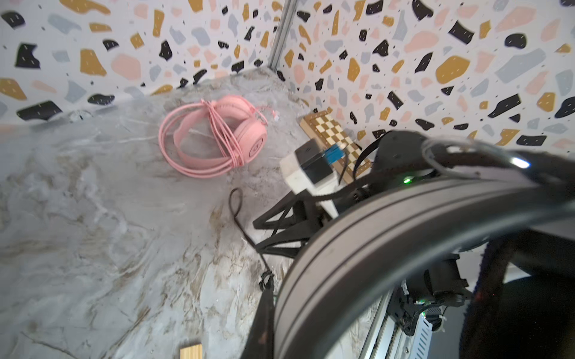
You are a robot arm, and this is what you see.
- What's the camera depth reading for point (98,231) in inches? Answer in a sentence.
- The camera sees point (98,231) at a depth of 13.2 inches.
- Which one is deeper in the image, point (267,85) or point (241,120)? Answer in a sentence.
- In terms of distance to the camera, between point (241,120) and point (267,85) the larger belongs to point (267,85).
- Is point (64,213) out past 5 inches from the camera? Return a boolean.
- true
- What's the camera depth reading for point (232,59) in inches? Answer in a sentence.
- The distance between the camera and point (232,59) comes out to 25.5 inches.
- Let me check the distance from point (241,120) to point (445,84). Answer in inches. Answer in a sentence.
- Point (445,84) lies at a distance from point (241,120) of about 21.5 inches.
